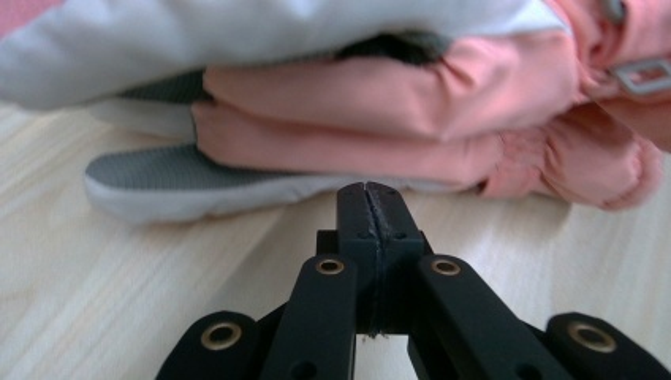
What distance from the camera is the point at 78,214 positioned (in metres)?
0.125

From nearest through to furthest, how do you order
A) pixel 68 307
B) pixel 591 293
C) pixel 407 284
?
pixel 407 284, pixel 68 307, pixel 591 293

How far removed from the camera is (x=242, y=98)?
0.097 m

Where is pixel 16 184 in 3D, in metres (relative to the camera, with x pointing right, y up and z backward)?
(-0.118, 0.002, -0.126)

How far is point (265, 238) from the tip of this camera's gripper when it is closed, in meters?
0.043

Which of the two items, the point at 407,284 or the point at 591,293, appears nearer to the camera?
the point at 407,284

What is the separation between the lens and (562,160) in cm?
12.5

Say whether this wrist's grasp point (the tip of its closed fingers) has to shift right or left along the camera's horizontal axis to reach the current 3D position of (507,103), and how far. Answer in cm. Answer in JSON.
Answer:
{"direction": "right", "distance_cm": 4.1}

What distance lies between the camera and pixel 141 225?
0.127 metres

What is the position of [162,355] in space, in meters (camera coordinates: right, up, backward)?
(-0.057, -0.054, -0.112)

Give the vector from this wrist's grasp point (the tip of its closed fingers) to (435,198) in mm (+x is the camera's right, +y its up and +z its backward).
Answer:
(34, 4, -37)

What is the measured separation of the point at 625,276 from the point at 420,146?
117mm

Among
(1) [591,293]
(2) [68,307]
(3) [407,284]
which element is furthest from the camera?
(1) [591,293]

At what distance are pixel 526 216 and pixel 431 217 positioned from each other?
0.046 metres

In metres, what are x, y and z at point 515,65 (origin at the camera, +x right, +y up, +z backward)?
(0.051, 0.035, -0.097)

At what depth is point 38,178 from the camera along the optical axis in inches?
5.05

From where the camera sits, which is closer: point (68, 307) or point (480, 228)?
point (68, 307)

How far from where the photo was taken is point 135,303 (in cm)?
11.6

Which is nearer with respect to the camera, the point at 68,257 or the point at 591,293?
the point at 68,257

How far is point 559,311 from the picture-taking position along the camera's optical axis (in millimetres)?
138

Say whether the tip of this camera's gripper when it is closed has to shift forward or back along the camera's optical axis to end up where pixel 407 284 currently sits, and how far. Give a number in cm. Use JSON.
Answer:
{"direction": "back", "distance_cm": 3.5}

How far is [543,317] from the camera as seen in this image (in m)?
0.136

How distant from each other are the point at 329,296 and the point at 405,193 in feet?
0.307

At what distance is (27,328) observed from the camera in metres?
0.109

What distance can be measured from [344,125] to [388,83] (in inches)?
0.71

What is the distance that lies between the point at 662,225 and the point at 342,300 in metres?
0.185
